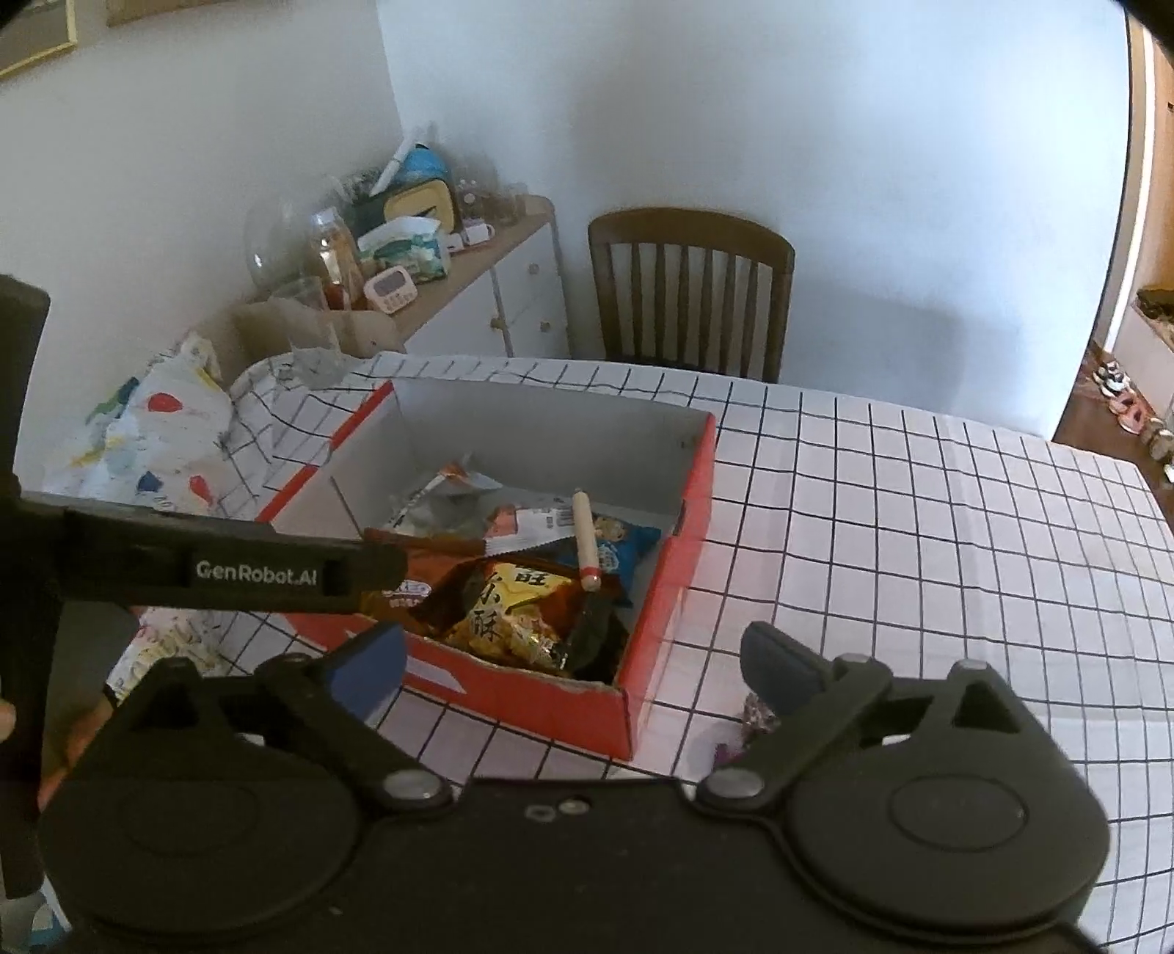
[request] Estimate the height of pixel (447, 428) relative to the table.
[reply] 0.053 m
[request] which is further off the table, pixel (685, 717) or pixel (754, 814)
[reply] Pixel (754, 814)
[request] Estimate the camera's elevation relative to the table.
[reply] 0.319 m
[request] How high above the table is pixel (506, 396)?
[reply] 0.090 m
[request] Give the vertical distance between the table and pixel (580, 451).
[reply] 0.050 m
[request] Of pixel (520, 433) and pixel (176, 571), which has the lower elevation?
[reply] Pixel (520, 433)
